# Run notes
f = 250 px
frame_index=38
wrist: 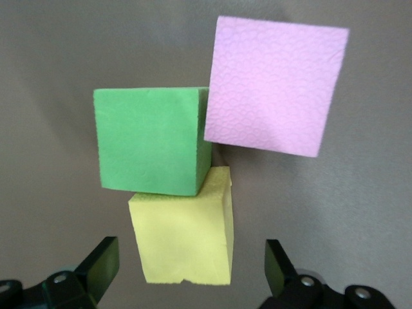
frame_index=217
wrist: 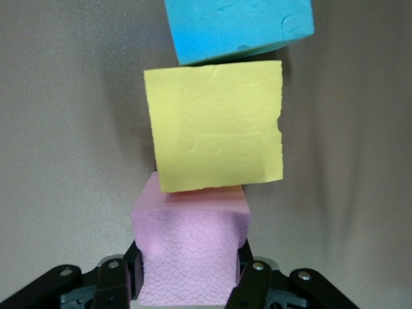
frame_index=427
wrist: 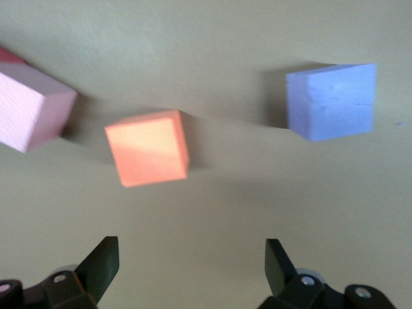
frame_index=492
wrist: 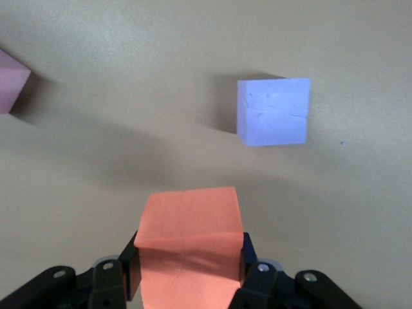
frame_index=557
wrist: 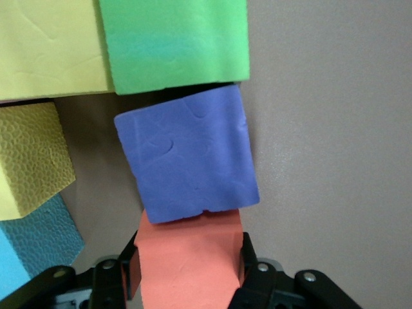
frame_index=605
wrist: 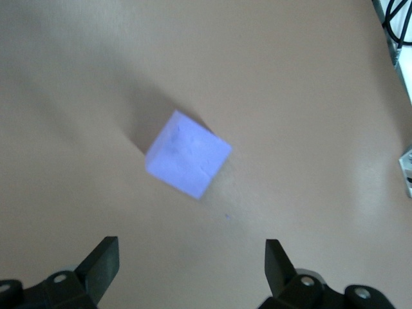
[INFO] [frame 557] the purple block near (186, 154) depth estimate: 11.9 cm
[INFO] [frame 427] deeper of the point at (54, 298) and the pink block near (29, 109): the pink block near (29, 109)
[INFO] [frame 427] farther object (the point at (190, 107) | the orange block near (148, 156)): the point at (190, 107)
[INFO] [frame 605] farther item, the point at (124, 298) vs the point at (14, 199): the point at (124, 298)
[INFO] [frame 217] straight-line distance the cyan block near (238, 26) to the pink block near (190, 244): 10.6 cm
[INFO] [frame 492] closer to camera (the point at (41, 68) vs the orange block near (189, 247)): the orange block near (189, 247)
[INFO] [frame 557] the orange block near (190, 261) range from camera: 13.7 cm
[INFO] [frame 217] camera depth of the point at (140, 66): 16.1 cm
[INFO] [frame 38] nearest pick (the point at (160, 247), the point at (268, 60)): the point at (268, 60)
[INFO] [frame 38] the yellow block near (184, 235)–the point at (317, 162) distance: 11.4 cm
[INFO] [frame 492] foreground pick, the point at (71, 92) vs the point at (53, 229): the point at (71, 92)
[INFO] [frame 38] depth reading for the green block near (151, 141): 14.2 cm
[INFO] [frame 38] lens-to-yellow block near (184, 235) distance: 14.9 cm
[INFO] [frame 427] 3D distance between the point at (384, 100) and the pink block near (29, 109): 36.6 cm
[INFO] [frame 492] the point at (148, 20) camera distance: 26.3 cm
